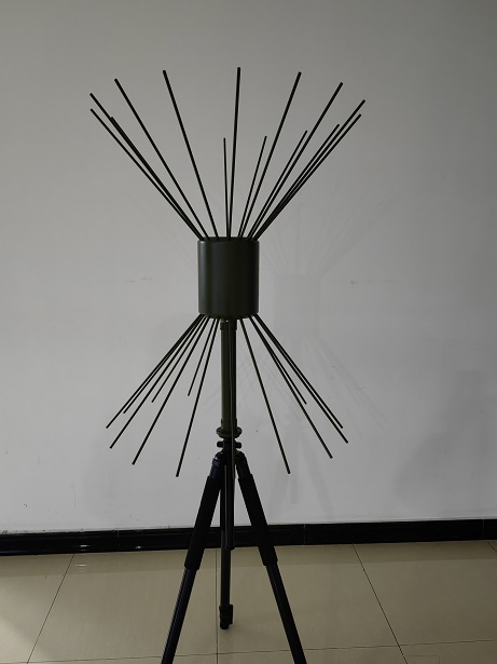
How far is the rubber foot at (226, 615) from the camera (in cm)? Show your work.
Endpoints: (225, 604), (226, 629)
Real size ≈ 8.6 cm
Apparent size = √((226 − 225)² + (629 − 604)²) = 25 px
Focal length ≈ 520 px
Depth = focal length × real size / apparent size = 520 × 8.6 / 25 = 178.9 cm
